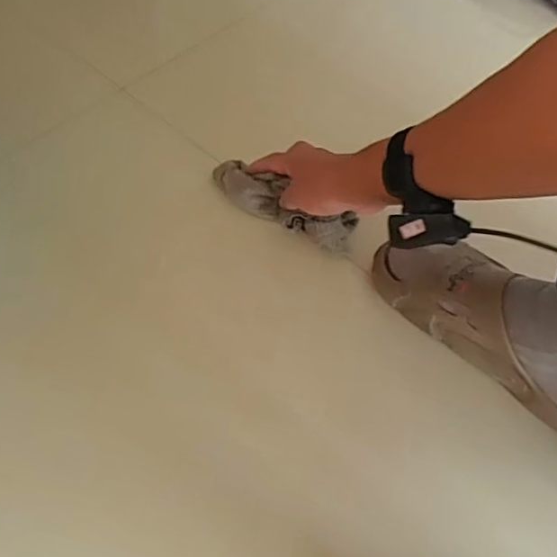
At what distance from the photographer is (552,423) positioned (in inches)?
23.20

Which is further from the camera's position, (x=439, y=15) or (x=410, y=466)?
(x=439, y=15)

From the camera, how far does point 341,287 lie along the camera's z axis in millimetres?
667

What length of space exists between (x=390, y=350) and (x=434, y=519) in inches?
7.27

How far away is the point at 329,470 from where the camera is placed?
0.567 meters

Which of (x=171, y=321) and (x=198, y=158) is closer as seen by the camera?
(x=171, y=321)

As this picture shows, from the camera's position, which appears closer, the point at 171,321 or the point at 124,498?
the point at 124,498

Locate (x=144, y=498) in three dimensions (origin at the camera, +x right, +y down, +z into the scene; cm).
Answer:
(-13.4, 22.1, 54.2)

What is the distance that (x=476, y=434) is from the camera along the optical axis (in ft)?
1.931

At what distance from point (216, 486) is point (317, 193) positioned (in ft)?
1.047

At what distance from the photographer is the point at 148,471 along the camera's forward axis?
1.834 feet

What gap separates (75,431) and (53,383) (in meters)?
0.062

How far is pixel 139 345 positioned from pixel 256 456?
0.185 meters

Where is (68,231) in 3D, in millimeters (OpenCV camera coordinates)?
(-249, -55, 646)

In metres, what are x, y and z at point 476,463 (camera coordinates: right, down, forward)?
(0.204, 0.192, 0.573)

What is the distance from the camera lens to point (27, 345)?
61.9 centimetres

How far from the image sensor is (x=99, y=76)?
0.765 metres

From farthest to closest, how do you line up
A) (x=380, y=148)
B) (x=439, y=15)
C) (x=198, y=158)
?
(x=439, y=15)
(x=198, y=158)
(x=380, y=148)

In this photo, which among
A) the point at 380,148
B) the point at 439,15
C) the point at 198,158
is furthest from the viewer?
the point at 439,15

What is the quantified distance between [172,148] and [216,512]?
0.447 metres

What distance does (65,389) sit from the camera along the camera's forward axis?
0.602m

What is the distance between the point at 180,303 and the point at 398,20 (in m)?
0.710

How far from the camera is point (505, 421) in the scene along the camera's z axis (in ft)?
1.948
